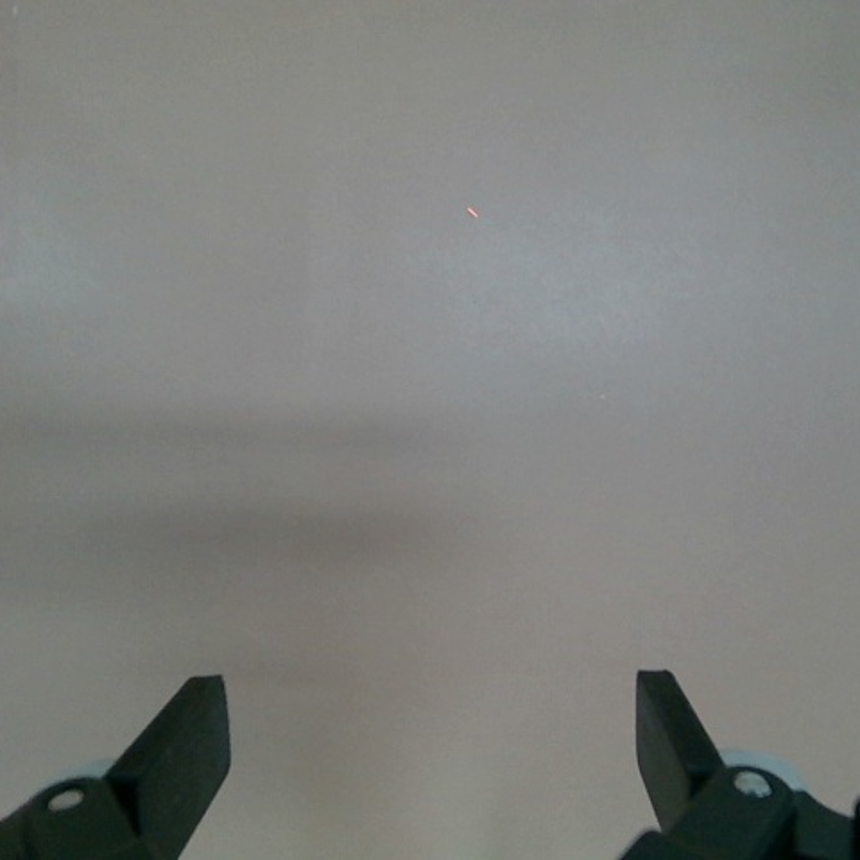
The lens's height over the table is 60.9 cm.
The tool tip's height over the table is 45.5 cm.
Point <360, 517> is 0.0 cm above the table.
